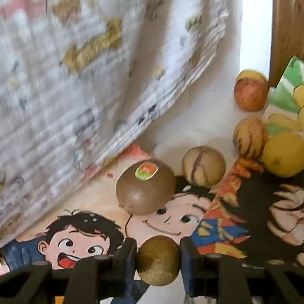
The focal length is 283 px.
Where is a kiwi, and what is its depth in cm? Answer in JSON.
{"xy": [145, 186], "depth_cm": 26.5}
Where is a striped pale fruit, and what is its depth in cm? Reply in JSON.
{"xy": [202, 165], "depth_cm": 30.3}
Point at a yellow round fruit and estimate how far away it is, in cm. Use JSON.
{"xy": [285, 154], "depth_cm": 30.5}
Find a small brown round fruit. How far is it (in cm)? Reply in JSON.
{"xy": [158, 260], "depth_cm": 13.7}
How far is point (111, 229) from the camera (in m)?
0.273
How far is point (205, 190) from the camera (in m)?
0.316
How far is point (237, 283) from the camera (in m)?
0.081
